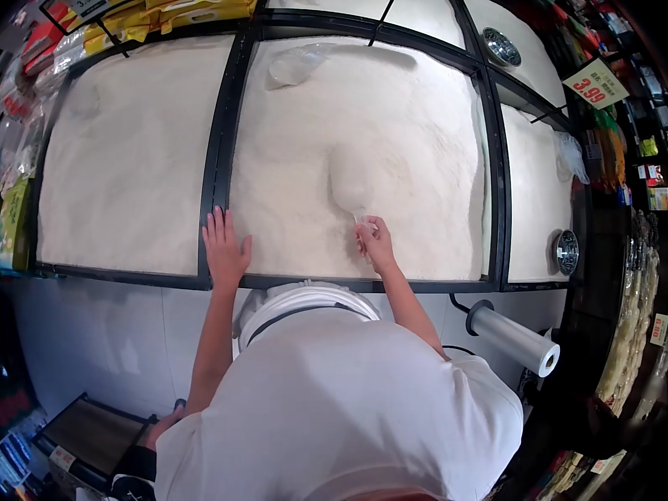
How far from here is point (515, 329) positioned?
55.1 cm

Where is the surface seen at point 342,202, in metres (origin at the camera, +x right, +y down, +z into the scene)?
(0.020, -0.114, 0.605)

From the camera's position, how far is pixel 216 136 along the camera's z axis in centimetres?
53.2

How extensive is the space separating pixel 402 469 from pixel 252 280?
1.677 feet

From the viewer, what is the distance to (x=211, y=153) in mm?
534

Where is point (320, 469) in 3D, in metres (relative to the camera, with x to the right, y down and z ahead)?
(-0.007, 0.157, 0.135)

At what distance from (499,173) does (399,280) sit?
53.0 cm

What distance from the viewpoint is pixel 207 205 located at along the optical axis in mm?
532

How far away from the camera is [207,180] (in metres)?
0.535

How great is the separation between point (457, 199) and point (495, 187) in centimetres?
14.3

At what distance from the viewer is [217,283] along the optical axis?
19.38 inches

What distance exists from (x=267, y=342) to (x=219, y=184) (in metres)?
0.428

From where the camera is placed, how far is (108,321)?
1.416 meters

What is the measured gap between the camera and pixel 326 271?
0.641m

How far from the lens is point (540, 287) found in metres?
0.729

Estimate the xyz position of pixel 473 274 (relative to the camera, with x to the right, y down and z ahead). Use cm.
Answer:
(45.9, 7.5, 75.4)

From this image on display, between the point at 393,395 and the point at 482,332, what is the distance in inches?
24.67

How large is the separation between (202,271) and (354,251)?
381 mm
